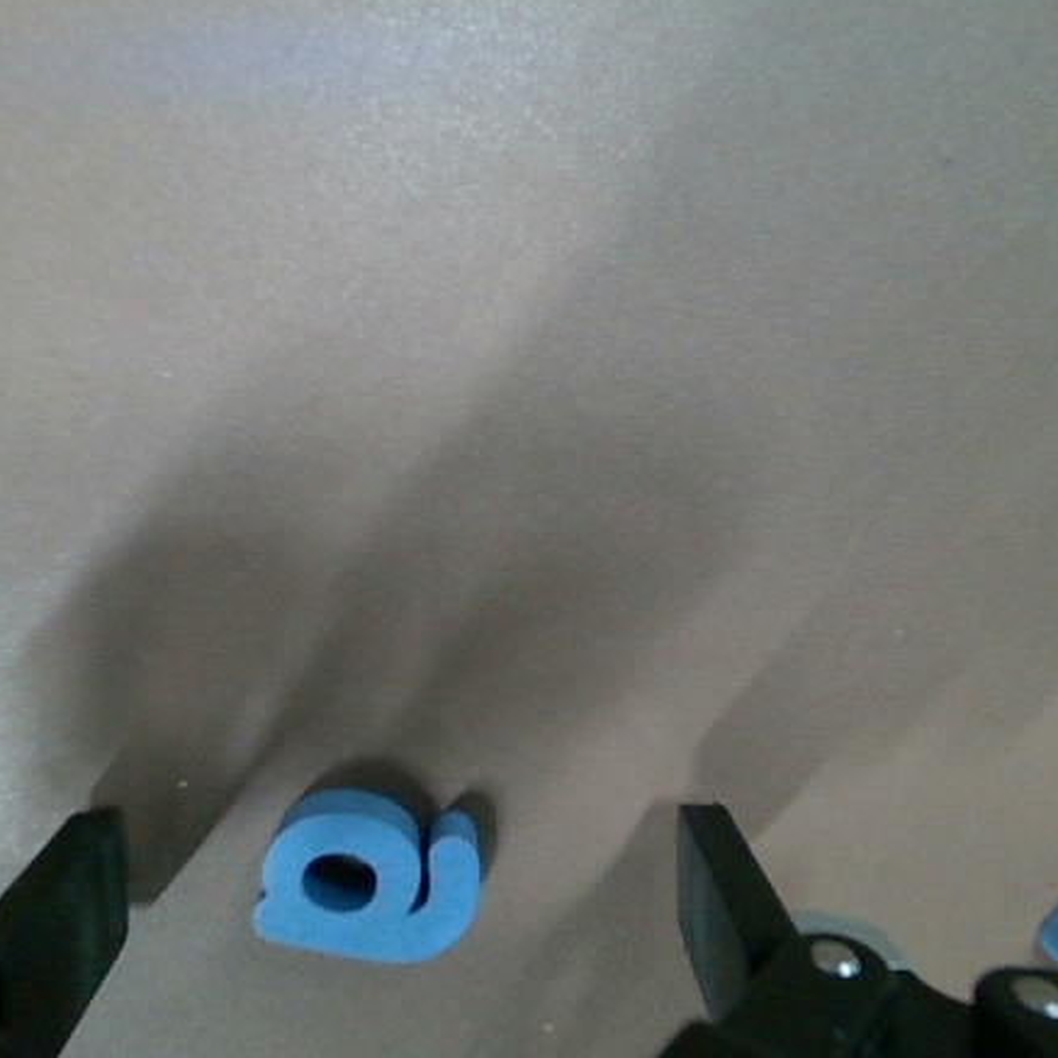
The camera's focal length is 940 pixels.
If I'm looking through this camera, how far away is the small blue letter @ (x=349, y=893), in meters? 0.146
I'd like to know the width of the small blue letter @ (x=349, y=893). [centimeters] 3.2
